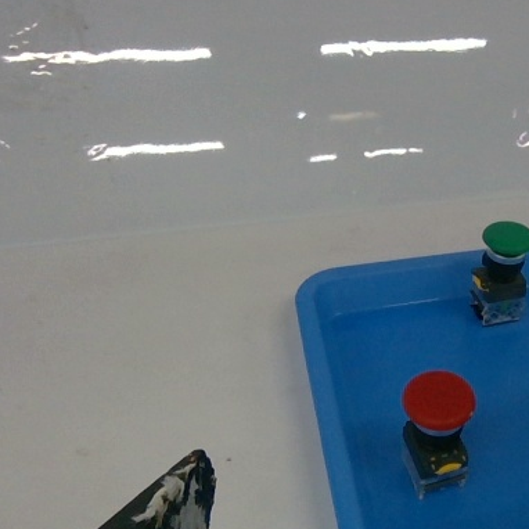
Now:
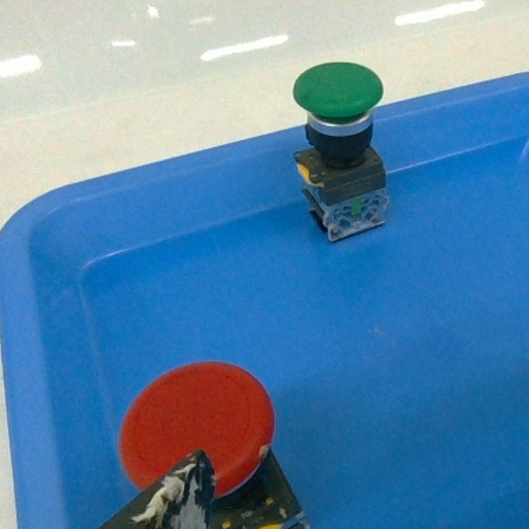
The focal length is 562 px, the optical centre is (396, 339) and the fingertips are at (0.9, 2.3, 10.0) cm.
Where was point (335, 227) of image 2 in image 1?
[488, 317]
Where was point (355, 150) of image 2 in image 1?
[512, 273]
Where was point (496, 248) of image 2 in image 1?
out of view
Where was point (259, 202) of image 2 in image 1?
[437, 294]
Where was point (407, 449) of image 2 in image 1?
[524, 453]
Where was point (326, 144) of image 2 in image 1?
[495, 267]
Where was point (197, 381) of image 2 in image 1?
[438, 379]
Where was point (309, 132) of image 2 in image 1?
[485, 258]
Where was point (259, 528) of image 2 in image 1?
[450, 463]
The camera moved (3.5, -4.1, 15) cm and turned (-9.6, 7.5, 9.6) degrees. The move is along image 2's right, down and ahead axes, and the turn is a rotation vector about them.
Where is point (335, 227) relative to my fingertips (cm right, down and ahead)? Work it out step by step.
Match in image 1: (488, 317)
Lens distortion: small
With the camera's turn undone = (488, 317) rotated by (9.6, -7.5, -9.6) degrees = (402, 213)
Parallax in x = 402 - 335 = 67 px
Pixels from centre = 402 - 396 = 6 px
Depth = (focal length * move right - pixels from centre * move ahead) / parallax = (562 * 3.5 - 6 * 15) / 67 = (1967 - 90) / 67 = 1877 / 67 = 28.0 cm
Right of the camera = (x - centre x) * depth / focal length = (335 - 396) * 28.0 / 562 = -3.0 cm
Down from the camera = (y - centre y) * depth / focal length = (227 - 339) * 28.0 / 562 = -5.6 cm
Offset = (right, down, depth) - fingertips = (-3.0, -5.6, 28.0) - (0.9, 2.3, 10.0) = (-3.9, -7.9, 18.0) cm
Between the fingers? no
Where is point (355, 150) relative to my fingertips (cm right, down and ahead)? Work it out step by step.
Match in image 1: (512, 273)
Lens distortion: small
With the camera's turn undone = (512, 273) rotated by (9.6, -7.5, -9.6) degrees = (419, 164)
Parallax in x = 419 - 355 = 64 px
Pixels from centre = 419 - 396 = 23 px
Depth = (focal length * move right - pixels from centre * move ahead) / parallax = (562 * 3.5 - 23 * 15) / 64 = (1967 - 345) / 64 = 1622 / 64 = 25.3 cm
Right of the camera = (x - centre x) * depth / focal length = (355 - 396) * 25.3 / 562 = -1.8 cm
Down from the camera = (y - centre y) * depth / focal length = (150 - 339) * 25.3 / 562 = -8.5 cm
Offset = (right, down, depth) - fingertips = (-1.8, -8.5, 25.3) - (0.9, 2.3, 10.0) = (-2.7, -10.8, 15.3) cm
Between the fingers? no
